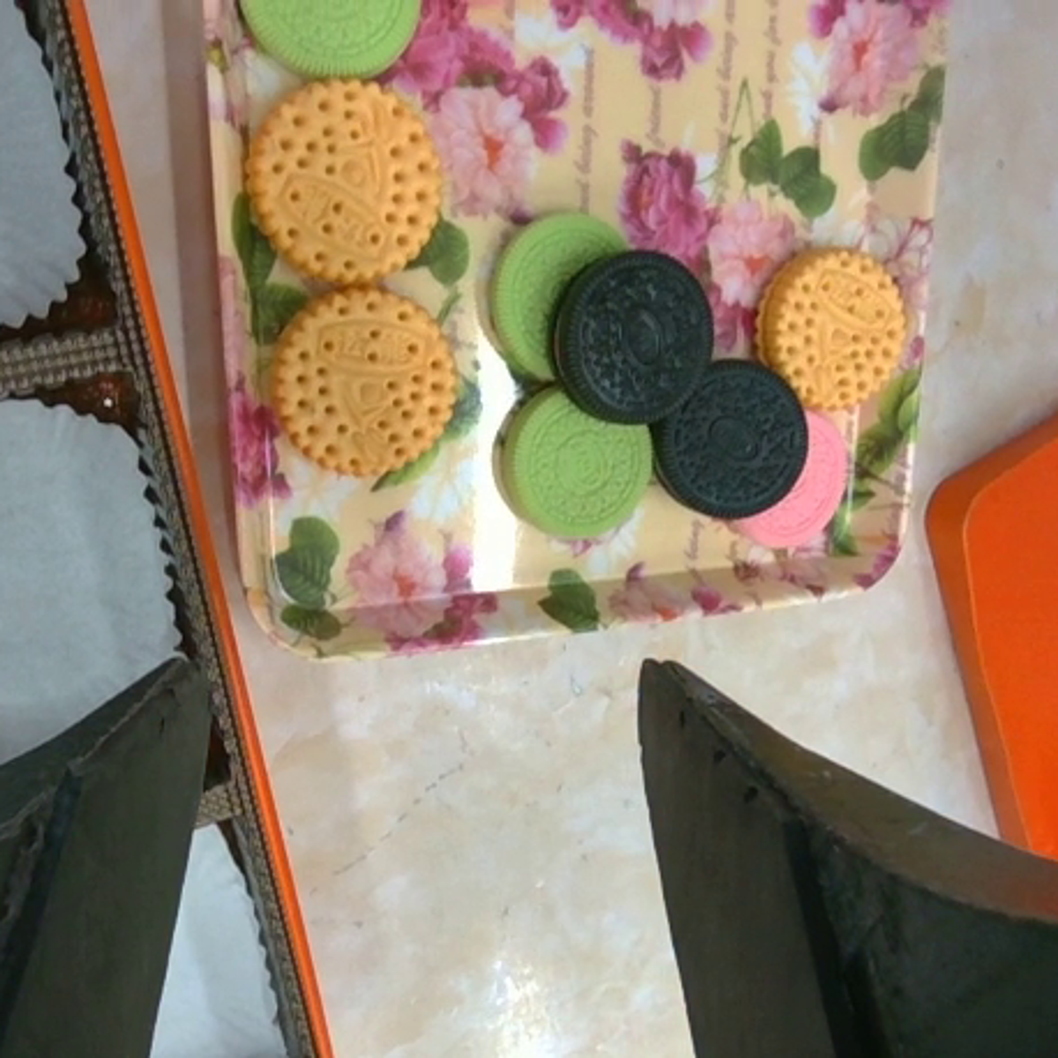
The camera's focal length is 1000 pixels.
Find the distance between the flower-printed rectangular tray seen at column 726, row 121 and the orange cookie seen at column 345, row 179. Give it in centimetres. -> 11.8
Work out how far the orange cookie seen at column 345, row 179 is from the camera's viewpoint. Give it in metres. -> 0.243
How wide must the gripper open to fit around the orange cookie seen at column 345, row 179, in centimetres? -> 4.8
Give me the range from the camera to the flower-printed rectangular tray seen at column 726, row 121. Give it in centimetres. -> 28.4
